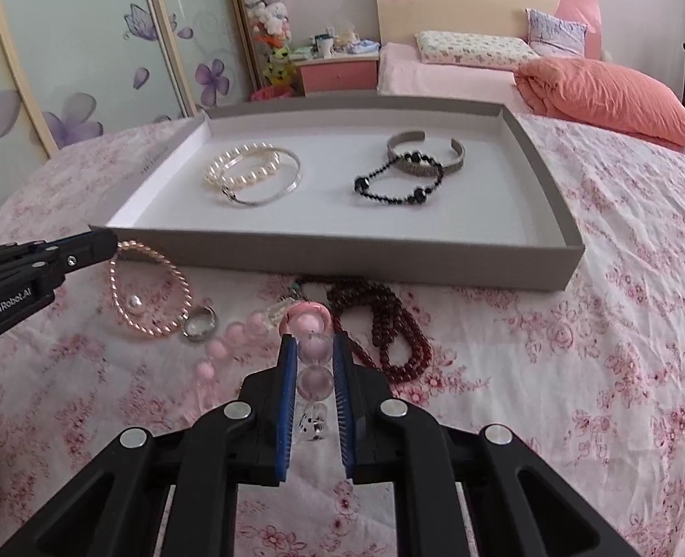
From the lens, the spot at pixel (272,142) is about 31.4 centimeters away.
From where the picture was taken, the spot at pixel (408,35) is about 162.7 centimeters away.
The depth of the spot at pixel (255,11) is 150.7 centimeters.
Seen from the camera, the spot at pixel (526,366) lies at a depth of 14.7 centimeters.
